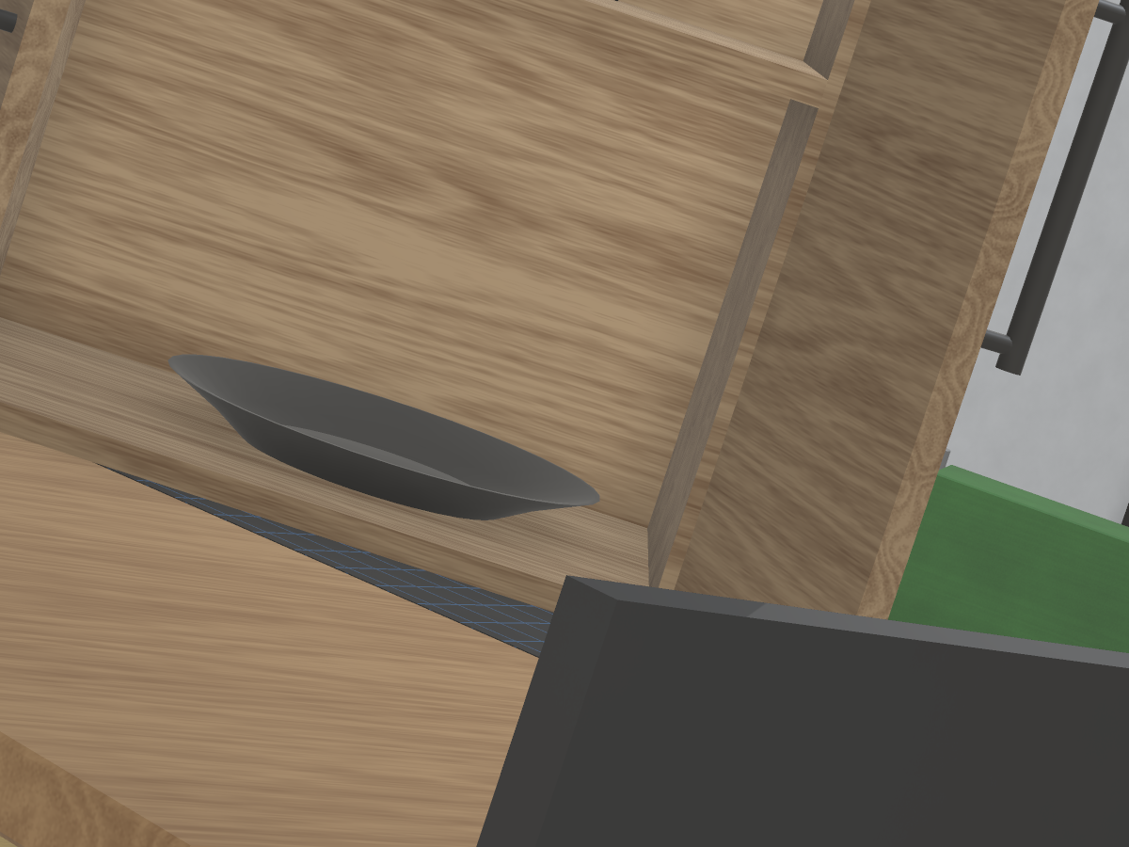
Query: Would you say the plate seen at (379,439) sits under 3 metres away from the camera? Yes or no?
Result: yes
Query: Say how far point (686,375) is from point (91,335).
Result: 0.3 metres
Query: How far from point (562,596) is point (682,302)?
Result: 0.9 metres
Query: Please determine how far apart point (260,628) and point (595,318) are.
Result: 0.5 metres
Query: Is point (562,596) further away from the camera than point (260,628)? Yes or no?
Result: no
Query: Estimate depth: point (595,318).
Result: 2.1 metres
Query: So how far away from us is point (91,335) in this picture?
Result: 2.1 metres
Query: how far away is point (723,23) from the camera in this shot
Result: 2.0 metres
